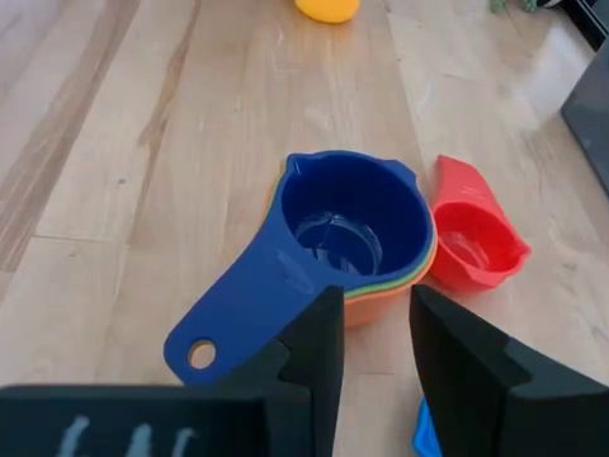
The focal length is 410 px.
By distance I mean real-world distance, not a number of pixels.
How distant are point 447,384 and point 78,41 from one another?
34.0 cm

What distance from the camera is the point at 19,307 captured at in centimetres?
19.1

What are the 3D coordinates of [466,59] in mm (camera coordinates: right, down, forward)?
(168, -176, 414)

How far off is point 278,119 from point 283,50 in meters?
0.092

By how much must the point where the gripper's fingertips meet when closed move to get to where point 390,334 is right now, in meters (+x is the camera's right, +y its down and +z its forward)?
(0.027, 0.038, 0.109)

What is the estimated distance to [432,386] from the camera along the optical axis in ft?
0.282

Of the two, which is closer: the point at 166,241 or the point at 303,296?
the point at 303,296

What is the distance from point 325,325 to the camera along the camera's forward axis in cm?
7.9

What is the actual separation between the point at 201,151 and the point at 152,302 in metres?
0.106

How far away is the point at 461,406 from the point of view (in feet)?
0.233

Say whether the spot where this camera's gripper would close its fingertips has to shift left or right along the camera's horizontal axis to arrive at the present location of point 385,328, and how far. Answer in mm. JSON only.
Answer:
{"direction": "right", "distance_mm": 24}

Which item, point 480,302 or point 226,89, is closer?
point 480,302

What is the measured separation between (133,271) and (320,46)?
0.264 m

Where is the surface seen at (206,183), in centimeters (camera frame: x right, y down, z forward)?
(-5.9, -2.7, 25.4)

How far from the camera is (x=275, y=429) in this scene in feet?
0.130

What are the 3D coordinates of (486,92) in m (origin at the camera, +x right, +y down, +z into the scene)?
(0.177, -0.132, 0.384)

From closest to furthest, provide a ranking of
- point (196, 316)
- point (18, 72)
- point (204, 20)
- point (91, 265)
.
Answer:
point (196, 316), point (91, 265), point (18, 72), point (204, 20)

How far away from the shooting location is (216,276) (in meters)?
0.219

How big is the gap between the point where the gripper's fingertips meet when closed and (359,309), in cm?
6.9

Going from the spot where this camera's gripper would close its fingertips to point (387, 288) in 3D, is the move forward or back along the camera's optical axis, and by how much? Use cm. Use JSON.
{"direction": "forward", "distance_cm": 5.8}

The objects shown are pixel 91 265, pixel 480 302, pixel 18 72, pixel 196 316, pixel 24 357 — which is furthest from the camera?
pixel 18 72

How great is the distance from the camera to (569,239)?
0.287 meters

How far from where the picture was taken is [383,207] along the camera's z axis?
8.36 inches

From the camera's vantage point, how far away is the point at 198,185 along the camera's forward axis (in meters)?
0.251

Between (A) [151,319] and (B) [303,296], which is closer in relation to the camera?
(B) [303,296]

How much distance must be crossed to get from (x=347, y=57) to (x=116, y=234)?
0.834 ft
